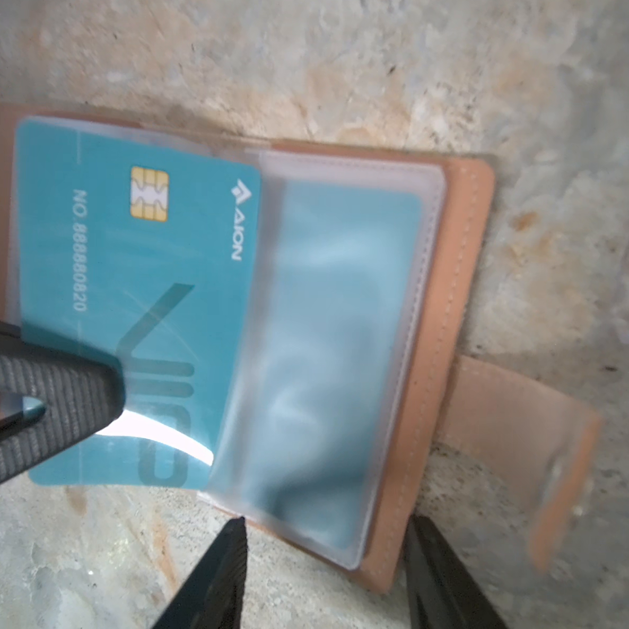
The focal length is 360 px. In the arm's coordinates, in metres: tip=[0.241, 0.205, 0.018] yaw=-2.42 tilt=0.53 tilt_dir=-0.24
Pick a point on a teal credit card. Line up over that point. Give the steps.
Teal credit card: pixel (136, 219)
Where the gripper would land: (340, 514)
Gap right in the image ~ -0.046 m
Gap up in the image ~ 0.076 m
Image right, in the arm's axes = (cos(yaw), sin(yaw)) = (cos(-2.42), sin(-2.42)) = (-0.751, -0.661)
Image up, in the arm's axes = (-sin(yaw), cos(yaw)) = (0.661, -0.751)
Move = gap right * image right + gap up * image up = -0.046 * (-0.751, -0.661) + 0.076 * (0.661, -0.751) = (0.085, -0.027) m
New position = tip + move = (0.241, 0.205) + (0.085, -0.027) = (0.326, 0.178) m
Distance to move = sqrt(0.085**2 + (-0.027)**2) = 0.089 m
Lined up to begin with (within 0.02 m)? 0.089 >= 0.02, so no
